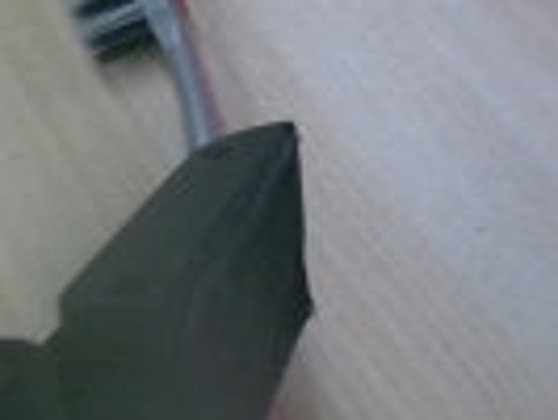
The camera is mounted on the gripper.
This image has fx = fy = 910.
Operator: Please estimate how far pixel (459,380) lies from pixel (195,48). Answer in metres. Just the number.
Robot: 0.073
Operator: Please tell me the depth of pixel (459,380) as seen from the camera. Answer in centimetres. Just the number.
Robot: 13.8
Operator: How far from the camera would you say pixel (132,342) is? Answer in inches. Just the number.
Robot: 2.8
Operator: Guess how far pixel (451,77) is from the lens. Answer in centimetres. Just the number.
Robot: 15.5
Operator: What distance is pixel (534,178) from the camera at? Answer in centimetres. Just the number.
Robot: 14.5
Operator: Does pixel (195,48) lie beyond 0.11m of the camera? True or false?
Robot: True
